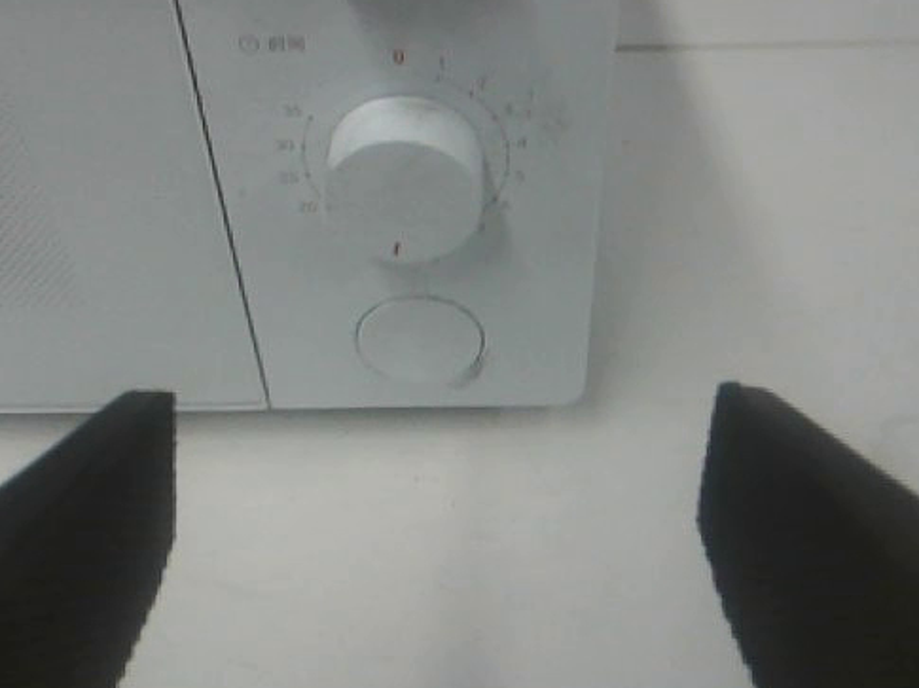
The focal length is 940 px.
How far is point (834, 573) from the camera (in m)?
0.09
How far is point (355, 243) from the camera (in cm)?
21.8
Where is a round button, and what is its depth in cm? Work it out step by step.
Location: (423, 342)
Edges: (357, 342), (484, 342)
Apparent span = 484 − 357 = 127 px
Real span ≈ 3.5 cm
Depth = focal length × real span / apparent span = 940 × 3.5 / 127 = 25.9 cm
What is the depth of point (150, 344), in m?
0.26
